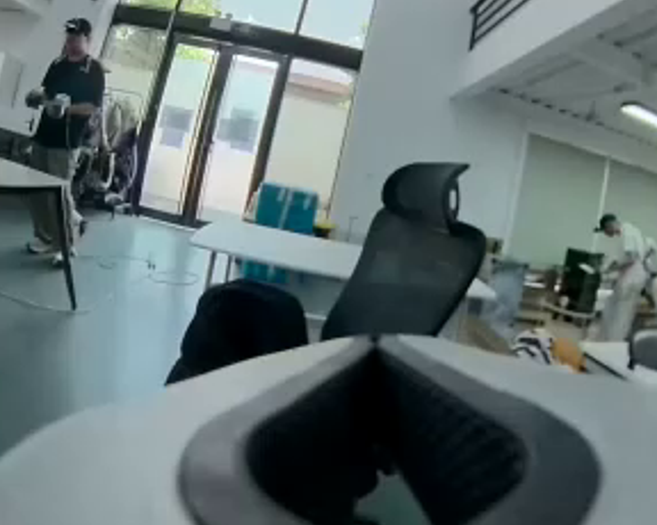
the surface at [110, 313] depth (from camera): 1.96 metres
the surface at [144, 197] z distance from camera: 4.20 metres
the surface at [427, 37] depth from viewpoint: 3.59 metres
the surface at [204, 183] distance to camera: 4.21 metres
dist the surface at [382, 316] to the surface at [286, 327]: 0.28 metres
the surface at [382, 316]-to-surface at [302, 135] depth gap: 3.22 metres
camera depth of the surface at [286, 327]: 0.71 metres
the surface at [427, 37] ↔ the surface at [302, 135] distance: 2.07 metres
